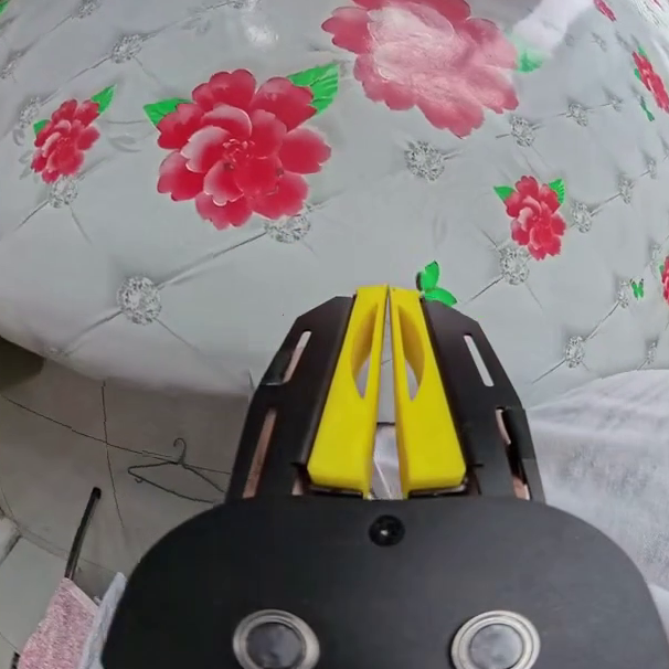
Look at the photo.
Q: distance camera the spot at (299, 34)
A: 18.3 cm
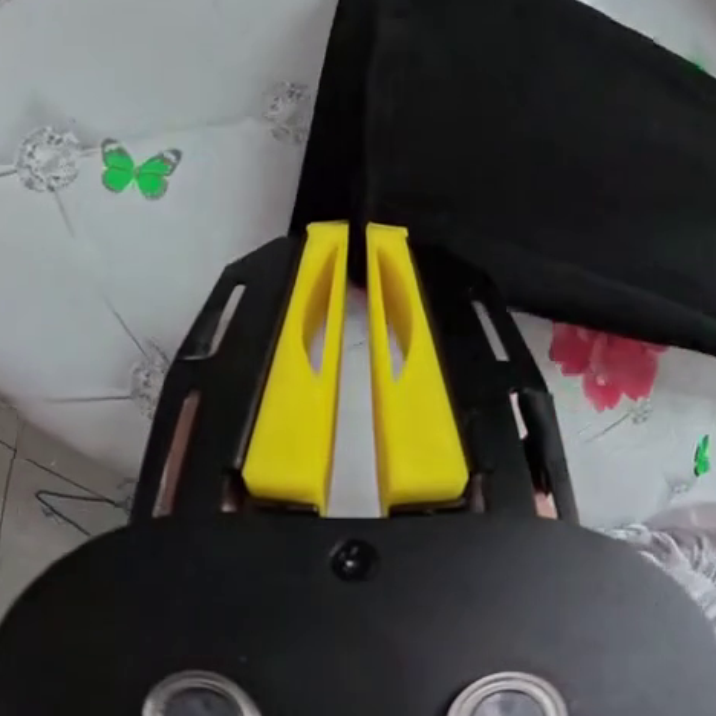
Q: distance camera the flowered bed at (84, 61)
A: 14.6 cm
